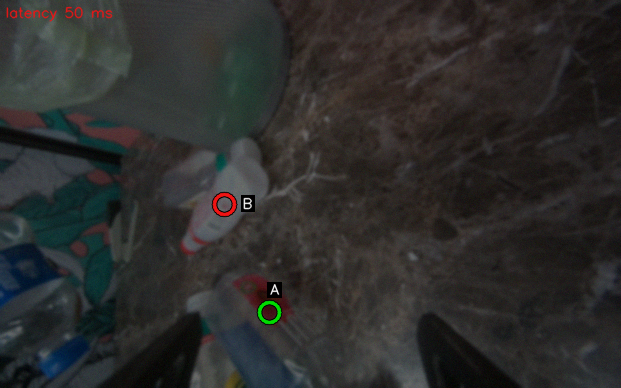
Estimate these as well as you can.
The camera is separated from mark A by twenty centimetres.
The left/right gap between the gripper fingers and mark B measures nine centimetres to the left.
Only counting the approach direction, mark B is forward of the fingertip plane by sixteen centimetres.
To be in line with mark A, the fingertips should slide three centimetres to the left.
